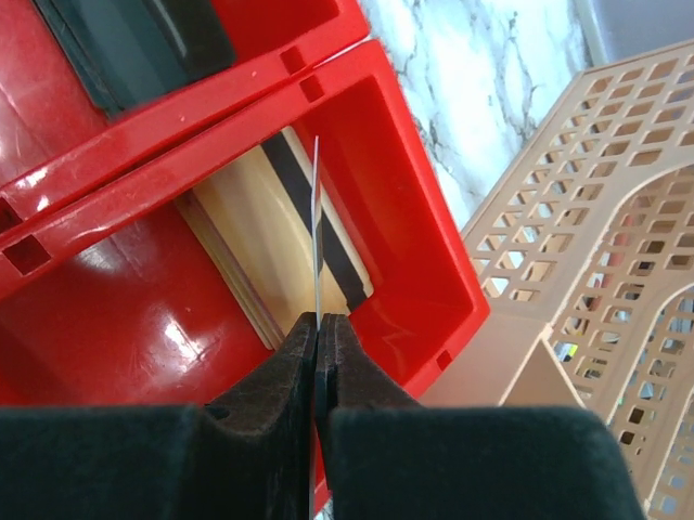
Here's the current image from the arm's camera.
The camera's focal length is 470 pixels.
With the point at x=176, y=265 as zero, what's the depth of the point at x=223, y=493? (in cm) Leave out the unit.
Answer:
-15.8
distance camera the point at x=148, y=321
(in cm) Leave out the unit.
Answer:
19.1
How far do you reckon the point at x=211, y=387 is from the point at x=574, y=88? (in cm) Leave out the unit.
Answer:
33.7
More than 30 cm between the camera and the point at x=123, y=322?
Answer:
Nope
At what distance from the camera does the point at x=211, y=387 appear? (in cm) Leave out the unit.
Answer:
20.8
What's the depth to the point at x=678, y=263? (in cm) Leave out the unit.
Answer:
29.9
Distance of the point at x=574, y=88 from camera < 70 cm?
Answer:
Yep
